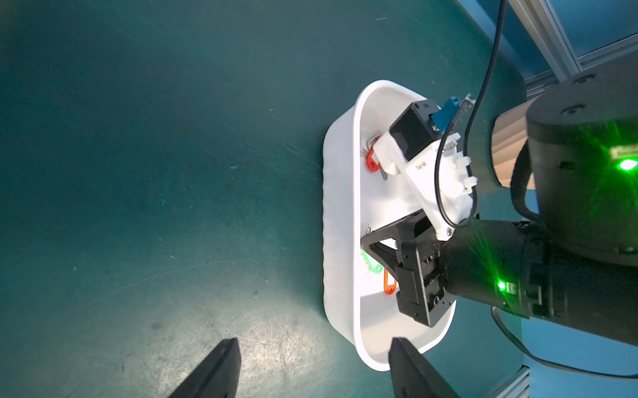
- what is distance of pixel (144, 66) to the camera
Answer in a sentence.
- Pixel (144, 66) lies at roughly 157 millimeters from the camera.
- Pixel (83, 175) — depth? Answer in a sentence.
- The depth of pixel (83, 175) is 141 millimeters.
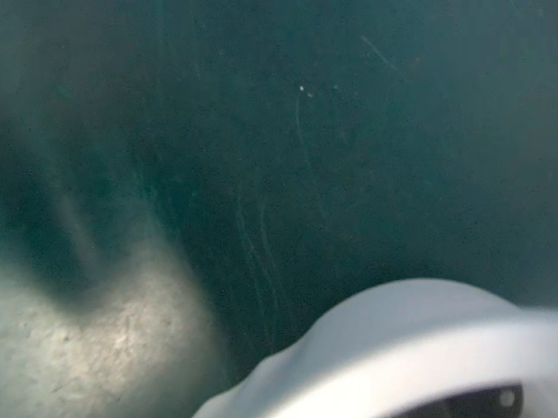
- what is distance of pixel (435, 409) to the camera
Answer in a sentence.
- Pixel (435, 409) lies at roughly 77 millimeters from the camera.
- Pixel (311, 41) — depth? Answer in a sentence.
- The depth of pixel (311, 41) is 109 millimeters.
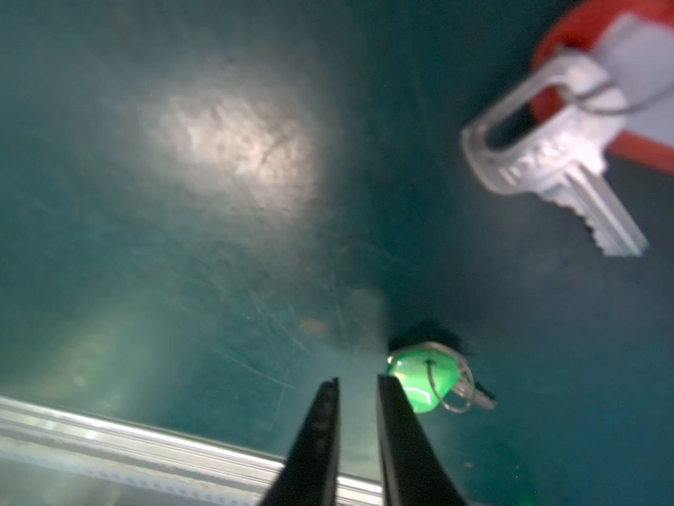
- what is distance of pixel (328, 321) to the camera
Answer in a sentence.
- Pixel (328, 321) lies at roughly 98 millimeters from the camera.
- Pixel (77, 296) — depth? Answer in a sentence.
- The depth of pixel (77, 296) is 108 millimeters.
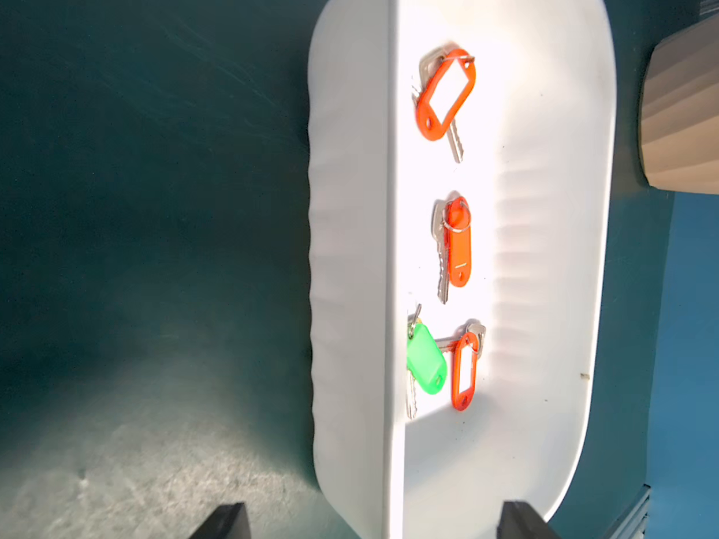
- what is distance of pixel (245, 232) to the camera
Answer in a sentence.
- Pixel (245, 232) lies at roughly 147 millimeters from the camera.
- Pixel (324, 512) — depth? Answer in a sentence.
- The depth of pixel (324, 512) is 183 millimeters.
